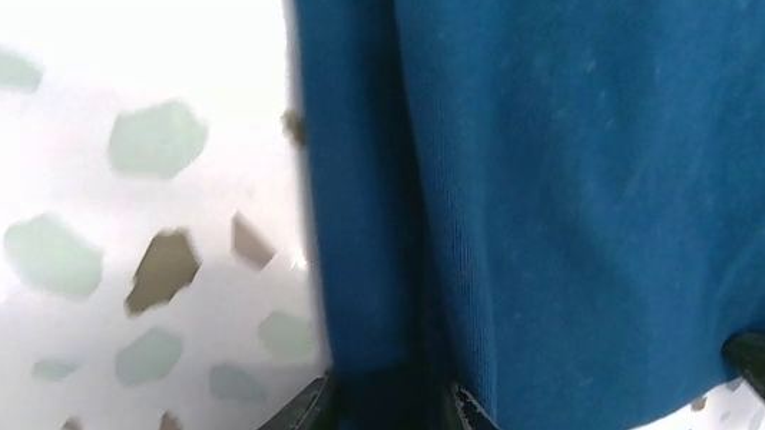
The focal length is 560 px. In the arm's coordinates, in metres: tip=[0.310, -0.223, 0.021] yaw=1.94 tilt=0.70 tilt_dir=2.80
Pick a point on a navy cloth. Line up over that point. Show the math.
Navy cloth: at (570, 144)
Going straight down, the gripper lands at: (377, 381)
Error right in the picture ≈ 0.056 m
Error up in the picture ≈ 0.062 m
Picture right, in the arm's axes = (cos(yaw), sin(yaw)) = (cos(1.94), sin(1.94)) = (-0.361, 0.933)
Picture up, in the arm's axes = (-sin(yaw), cos(yaw)) = (-0.933, -0.361)
Move = error right × picture right + error up × picture up = 0.056 × (-0.361, 0.933) + 0.062 × (-0.933, -0.361) = (-0.078, 0.030) m
New position = tip + move = (0.310, -0.223) + (-0.078, 0.030) = (0.232, -0.193) m
Length of the move = √((-0.078)² + 0.030²) = 0.084 m
Lined up before the move (within 0.02 m)? 0.084 ≥ 0.02, so no
